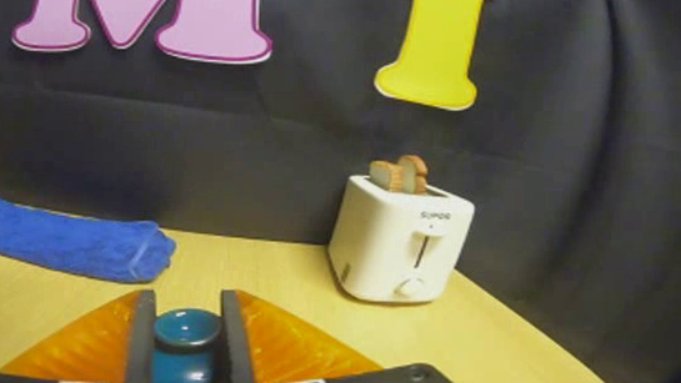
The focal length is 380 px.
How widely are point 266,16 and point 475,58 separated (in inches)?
13.43

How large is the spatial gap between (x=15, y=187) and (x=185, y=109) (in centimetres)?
31.6

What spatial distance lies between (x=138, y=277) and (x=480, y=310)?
453 millimetres

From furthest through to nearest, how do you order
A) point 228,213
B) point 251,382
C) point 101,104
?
point 228,213 → point 101,104 → point 251,382

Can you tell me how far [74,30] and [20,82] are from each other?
123mm

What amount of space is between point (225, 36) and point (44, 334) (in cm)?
43.7

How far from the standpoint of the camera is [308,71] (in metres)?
0.482

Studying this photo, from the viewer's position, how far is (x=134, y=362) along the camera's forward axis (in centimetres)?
7.9

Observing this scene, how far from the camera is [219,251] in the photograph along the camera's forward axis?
1.631 feet

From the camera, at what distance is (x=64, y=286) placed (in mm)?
295

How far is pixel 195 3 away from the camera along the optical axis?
1.315ft

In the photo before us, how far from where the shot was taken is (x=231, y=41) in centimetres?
43.6

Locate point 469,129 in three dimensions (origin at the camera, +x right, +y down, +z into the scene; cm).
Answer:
(22.4, -10.6, 58.3)

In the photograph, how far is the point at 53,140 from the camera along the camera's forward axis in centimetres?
41.4

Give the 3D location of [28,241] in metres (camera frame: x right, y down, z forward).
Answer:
(-0.366, 0.078, 0.338)

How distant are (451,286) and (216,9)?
1.826 ft

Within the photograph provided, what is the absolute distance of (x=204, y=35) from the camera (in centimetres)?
42.2

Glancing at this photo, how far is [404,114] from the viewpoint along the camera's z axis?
1.784ft

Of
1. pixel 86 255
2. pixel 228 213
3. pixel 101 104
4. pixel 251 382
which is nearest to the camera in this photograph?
pixel 251 382

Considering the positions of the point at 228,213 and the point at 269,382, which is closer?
the point at 269,382

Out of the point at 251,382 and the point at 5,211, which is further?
the point at 5,211

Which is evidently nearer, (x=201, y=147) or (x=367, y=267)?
(x=367, y=267)

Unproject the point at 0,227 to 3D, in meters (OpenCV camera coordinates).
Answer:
(-0.424, 0.064, 0.337)
